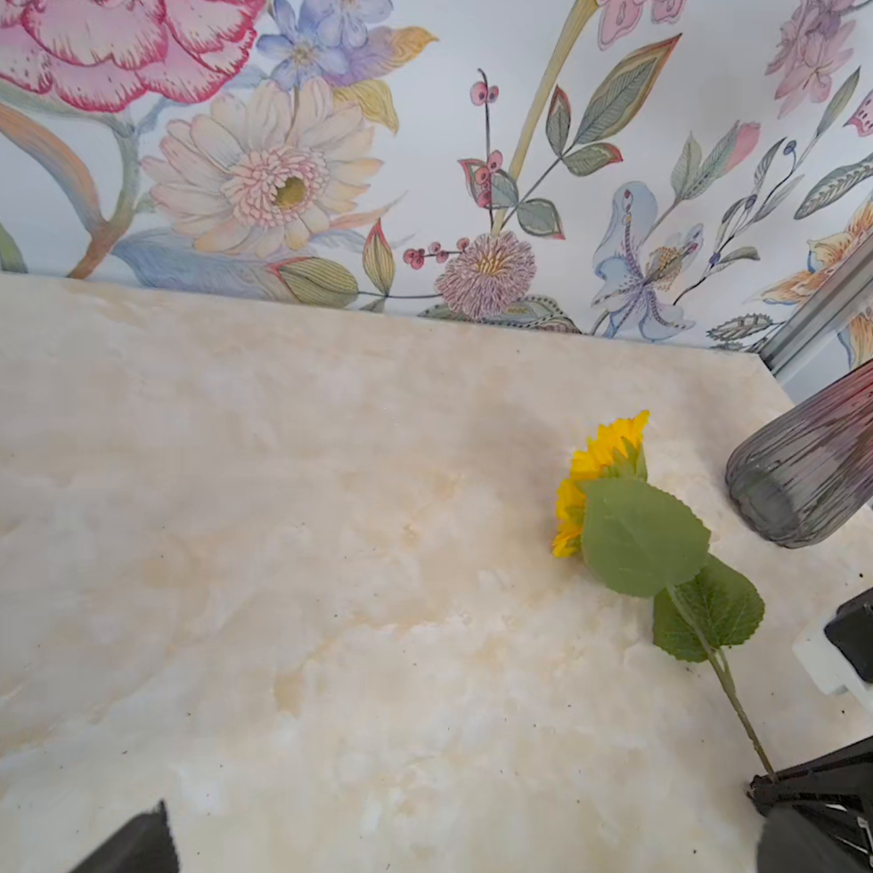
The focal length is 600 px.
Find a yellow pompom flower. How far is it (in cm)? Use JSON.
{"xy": [610, 459], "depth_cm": 40.9}
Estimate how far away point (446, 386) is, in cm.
44.9
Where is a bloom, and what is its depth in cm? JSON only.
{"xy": [259, 169], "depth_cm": 36.9}
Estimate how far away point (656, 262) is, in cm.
57.0
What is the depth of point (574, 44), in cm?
38.0
